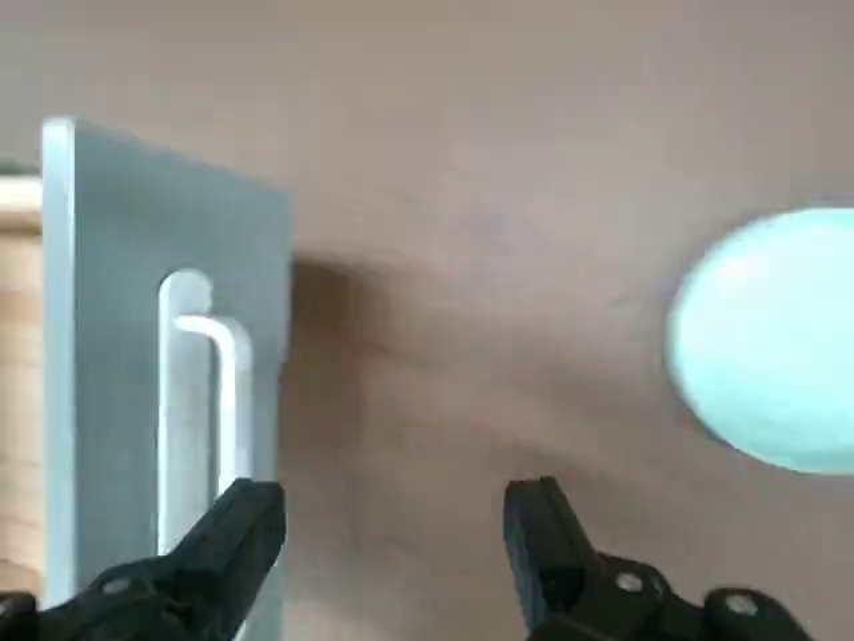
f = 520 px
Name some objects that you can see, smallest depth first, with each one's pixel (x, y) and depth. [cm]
- gray wooden drawer: [88, 246]; 19.8 cm
- mint green plate: [761, 337]; 37.5 cm

